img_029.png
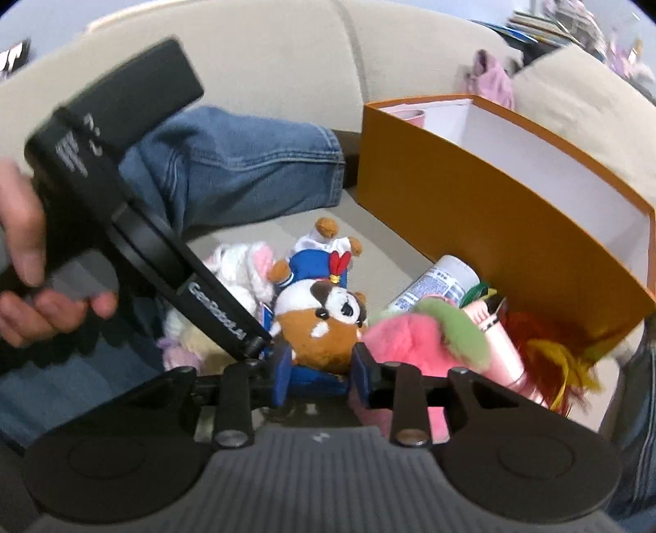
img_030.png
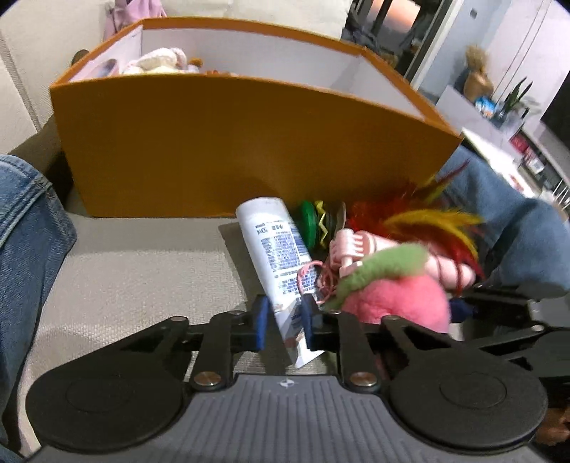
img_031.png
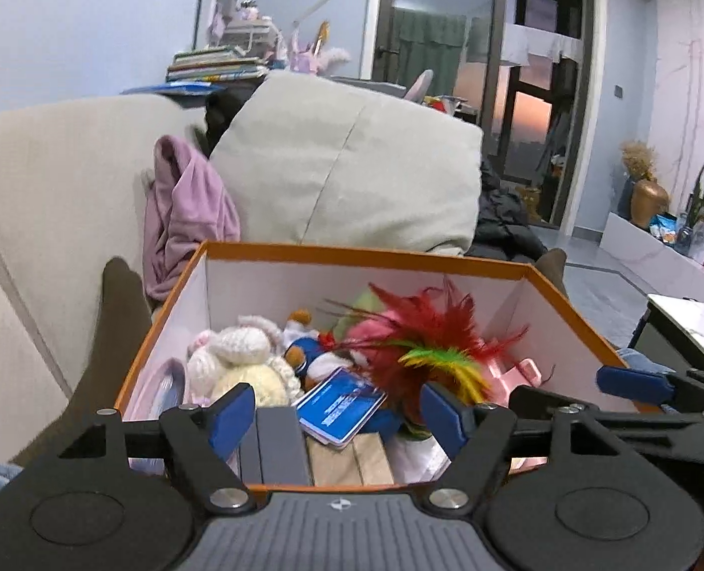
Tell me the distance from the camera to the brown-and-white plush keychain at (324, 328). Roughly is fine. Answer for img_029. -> 19 cm
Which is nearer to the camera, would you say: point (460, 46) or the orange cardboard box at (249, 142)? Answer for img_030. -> the orange cardboard box at (249, 142)
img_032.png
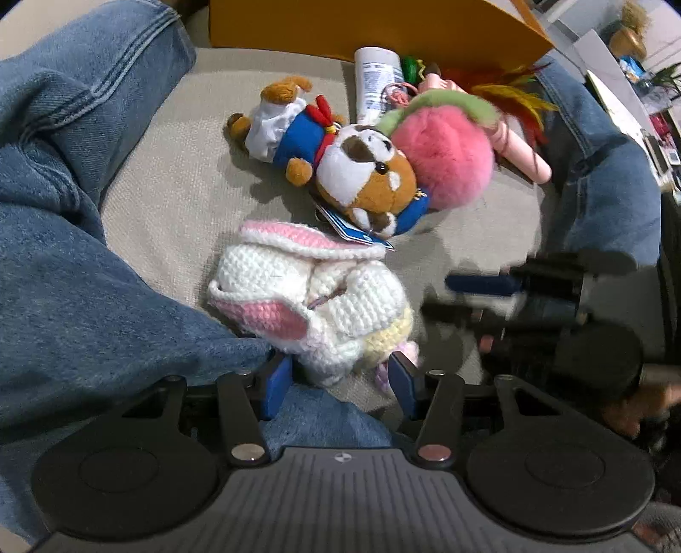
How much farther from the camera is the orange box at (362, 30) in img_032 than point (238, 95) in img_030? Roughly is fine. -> 7 cm
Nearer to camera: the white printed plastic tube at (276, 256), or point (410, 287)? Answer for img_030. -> point (410, 287)
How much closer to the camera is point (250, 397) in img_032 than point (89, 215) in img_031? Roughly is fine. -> 23 cm
